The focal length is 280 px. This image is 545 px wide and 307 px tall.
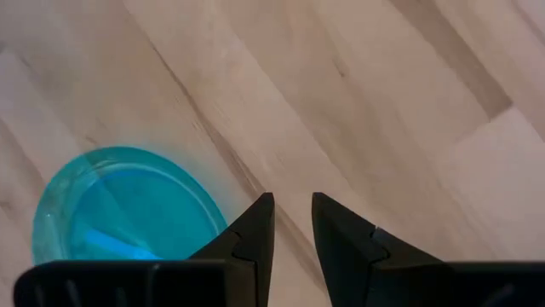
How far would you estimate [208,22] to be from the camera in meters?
0.168

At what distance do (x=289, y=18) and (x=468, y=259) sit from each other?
6.59 inches

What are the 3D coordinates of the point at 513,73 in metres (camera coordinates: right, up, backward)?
(0.122, 0.041, -0.137)

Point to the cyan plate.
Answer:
[119, 205]

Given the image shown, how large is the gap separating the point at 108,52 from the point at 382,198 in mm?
199

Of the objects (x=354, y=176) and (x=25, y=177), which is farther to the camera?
(x=25, y=177)

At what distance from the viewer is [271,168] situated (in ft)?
0.551

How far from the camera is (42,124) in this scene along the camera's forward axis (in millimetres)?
202

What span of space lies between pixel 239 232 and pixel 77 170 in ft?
0.598

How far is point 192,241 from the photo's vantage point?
18.3cm

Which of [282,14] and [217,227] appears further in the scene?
[217,227]

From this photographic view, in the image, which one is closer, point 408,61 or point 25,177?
point 408,61

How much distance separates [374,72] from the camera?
0.151m

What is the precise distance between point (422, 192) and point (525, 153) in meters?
0.052

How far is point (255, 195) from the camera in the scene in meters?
0.172

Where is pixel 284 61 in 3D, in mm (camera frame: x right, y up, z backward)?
(8, 54, -161)

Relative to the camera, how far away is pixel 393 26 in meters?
0.147

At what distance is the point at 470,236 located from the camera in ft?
0.485
